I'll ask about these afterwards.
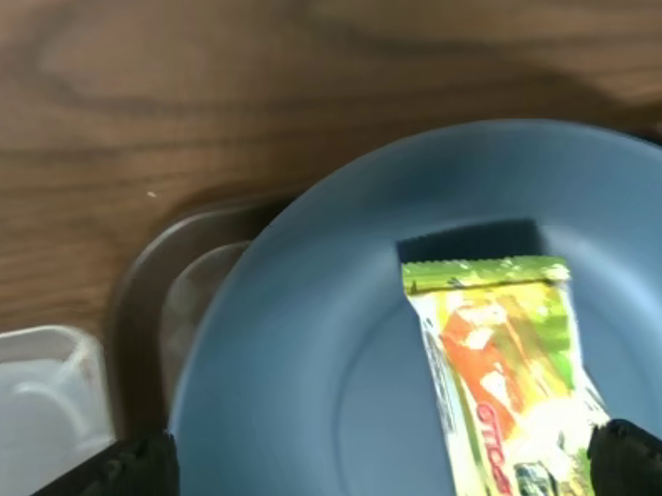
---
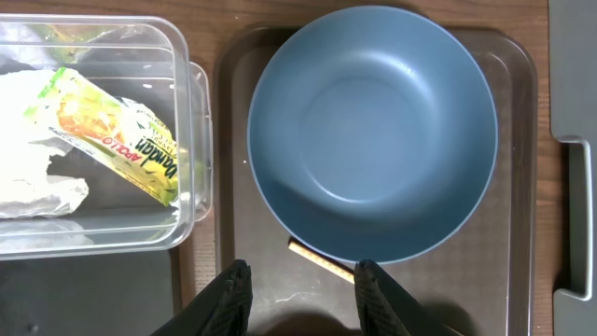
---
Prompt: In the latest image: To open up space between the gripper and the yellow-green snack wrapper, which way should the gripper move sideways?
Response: Right

